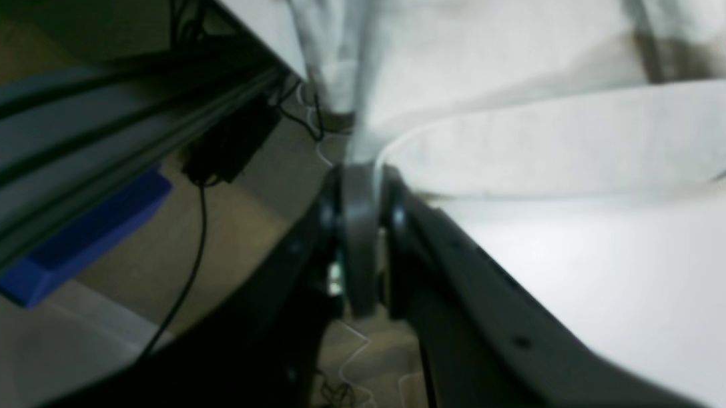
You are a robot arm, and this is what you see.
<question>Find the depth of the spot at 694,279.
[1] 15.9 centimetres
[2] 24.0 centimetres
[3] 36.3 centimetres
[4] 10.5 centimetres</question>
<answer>1</answer>
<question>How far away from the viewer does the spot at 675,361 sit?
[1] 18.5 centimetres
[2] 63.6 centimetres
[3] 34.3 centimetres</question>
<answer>1</answer>
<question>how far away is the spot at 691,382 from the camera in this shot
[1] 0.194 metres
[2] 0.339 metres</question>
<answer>1</answer>
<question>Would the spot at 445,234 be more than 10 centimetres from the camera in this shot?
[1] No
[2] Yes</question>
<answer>1</answer>
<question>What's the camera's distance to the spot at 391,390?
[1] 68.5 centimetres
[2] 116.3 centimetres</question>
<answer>2</answer>
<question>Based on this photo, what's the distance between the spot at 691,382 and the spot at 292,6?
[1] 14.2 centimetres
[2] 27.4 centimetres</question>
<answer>2</answer>
